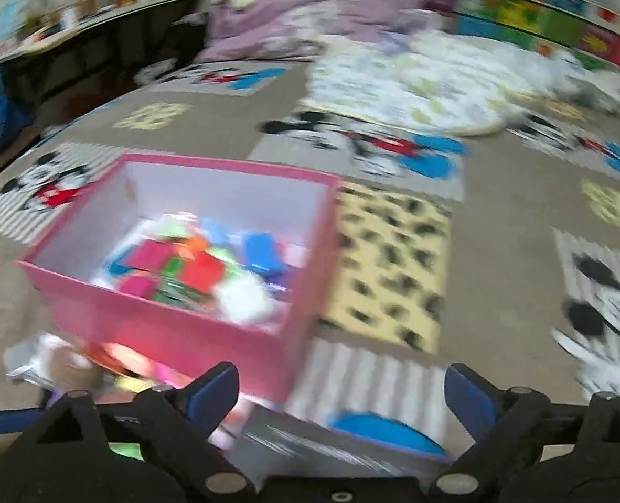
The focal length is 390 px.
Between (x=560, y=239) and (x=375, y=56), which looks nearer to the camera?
(x=560, y=239)

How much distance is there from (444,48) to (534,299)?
0.703m

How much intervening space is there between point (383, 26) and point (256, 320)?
3.558 feet

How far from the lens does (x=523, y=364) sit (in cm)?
34.2

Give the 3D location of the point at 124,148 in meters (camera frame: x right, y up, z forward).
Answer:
(-0.370, 0.209, 0.697)

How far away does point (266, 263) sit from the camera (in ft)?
1.315

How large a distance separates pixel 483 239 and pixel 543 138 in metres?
0.479

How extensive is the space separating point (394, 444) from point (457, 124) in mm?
620

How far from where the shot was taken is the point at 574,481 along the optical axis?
4.2 centimetres

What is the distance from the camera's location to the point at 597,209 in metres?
0.553

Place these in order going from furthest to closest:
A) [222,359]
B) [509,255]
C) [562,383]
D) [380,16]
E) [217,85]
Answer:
[380,16], [217,85], [509,255], [562,383], [222,359]

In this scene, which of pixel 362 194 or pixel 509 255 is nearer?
pixel 509 255

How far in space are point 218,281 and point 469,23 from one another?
154.4cm

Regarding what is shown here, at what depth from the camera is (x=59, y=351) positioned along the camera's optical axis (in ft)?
0.964

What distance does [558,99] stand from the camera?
1.014 metres

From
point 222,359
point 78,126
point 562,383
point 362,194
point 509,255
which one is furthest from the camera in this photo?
point 78,126

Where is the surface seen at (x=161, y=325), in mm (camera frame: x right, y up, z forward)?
(-113, -54, 276)

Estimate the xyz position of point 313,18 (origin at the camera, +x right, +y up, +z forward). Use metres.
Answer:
(-0.002, 0.713, 1.037)

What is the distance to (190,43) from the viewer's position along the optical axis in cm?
147.1

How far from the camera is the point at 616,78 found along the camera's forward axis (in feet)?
3.596

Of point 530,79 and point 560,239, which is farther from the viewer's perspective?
point 530,79

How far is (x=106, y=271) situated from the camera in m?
0.424

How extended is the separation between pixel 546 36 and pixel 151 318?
1710mm
